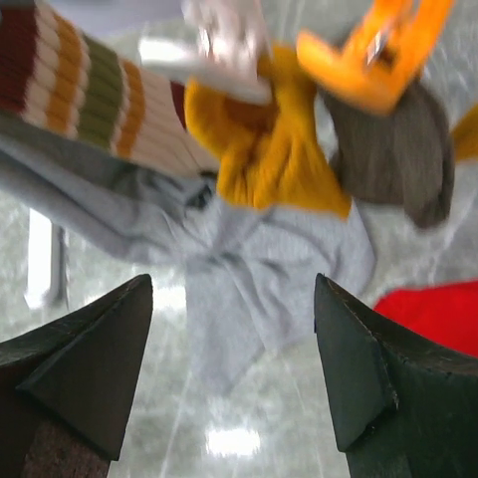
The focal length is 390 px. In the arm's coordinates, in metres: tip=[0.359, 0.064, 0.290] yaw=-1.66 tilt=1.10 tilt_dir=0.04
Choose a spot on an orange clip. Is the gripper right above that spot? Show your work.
Orange clip: at (371, 55)
Going straight down, the gripper lands at: (303, 307)
Error right in the image ~ 0.051 m
Error up in the image ~ 0.048 m
Image right, in the arm's axes = (cos(yaw), sin(yaw)) = (cos(-1.66), sin(-1.66)) = (-0.089, -0.996)
Image up, in the arm's axes = (-sin(yaw), cos(yaw)) = (0.996, -0.089)
Move = error right * image right + error up * image up = 0.051 * (-0.089, -0.996) + 0.048 * (0.996, -0.089) = (0.043, -0.055) m
Target = tip + move = (0.359, 0.064) + (0.043, -0.055) = (0.402, 0.009) m
Distance to move = sqrt(0.043**2 + (-0.055)**2) = 0.070 m
Lined up (within 0.02 m)? 0.070 >= 0.02, so no
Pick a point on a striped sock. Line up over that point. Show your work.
Striped sock: at (49, 70)
Going straight down, the gripper lands at: (303, 307)
Error right in the image ~ -0.095 m
Error up in the image ~ 0.108 m
Image right, in the arm's axes = (cos(yaw), sin(yaw)) = (cos(-1.66), sin(-1.66)) = (-0.089, -0.996)
Image up, in the arm's axes = (-sin(yaw), cos(yaw)) = (0.996, -0.089)
Move = error right * image right + error up * image up = -0.095 * (-0.089, -0.996) + 0.108 * (0.996, -0.089) = (0.116, 0.085) m
Target = tip + move = (0.359, 0.064) + (0.116, 0.085) = (0.475, 0.149) m
Distance to move = sqrt(0.116**2 + 0.085**2) = 0.144 m
Lined up to begin with (within 0.02 m)? 0.144 >= 0.02, so no
